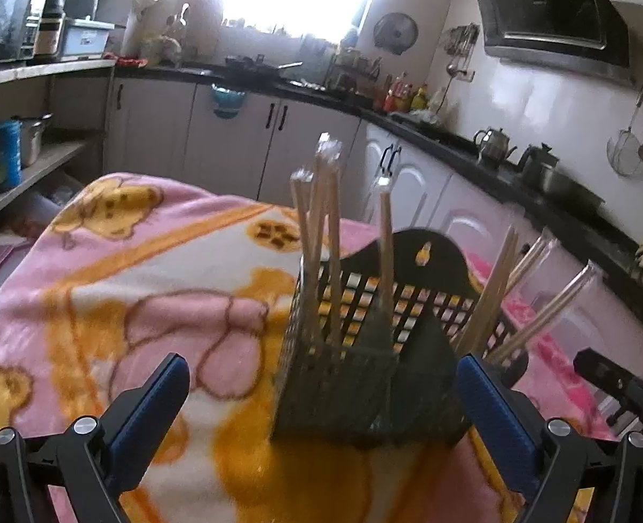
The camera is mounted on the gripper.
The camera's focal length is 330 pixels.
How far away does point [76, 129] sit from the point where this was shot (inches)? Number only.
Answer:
47.3
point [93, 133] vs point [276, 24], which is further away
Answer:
point [276, 24]
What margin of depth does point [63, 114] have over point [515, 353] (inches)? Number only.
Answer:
36.4
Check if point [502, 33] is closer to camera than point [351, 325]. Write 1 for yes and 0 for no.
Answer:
0
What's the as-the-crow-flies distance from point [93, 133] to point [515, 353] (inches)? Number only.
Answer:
67.5
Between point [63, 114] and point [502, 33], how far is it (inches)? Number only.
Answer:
87.4
